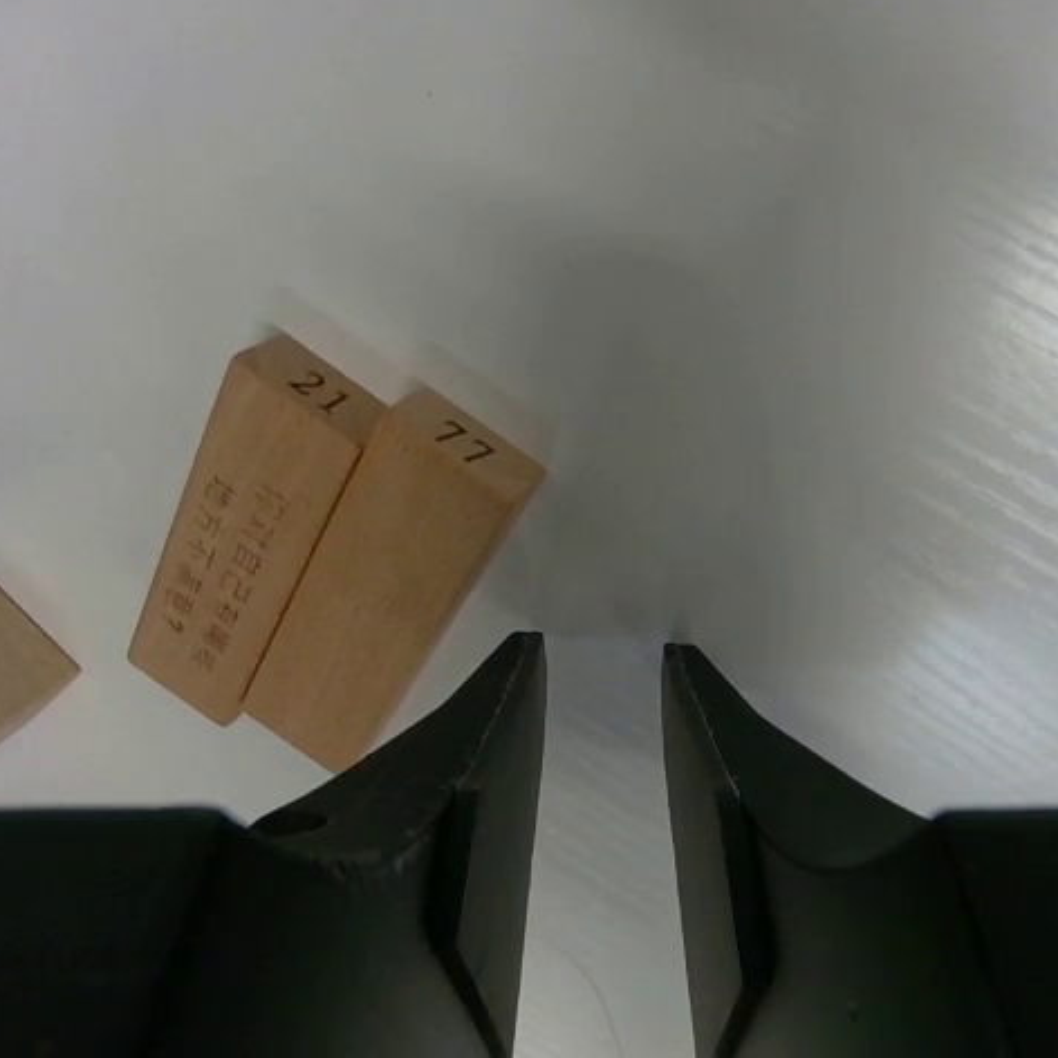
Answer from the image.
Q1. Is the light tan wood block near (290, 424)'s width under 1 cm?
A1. no

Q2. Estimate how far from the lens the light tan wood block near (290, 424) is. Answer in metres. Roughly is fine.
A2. 0.14

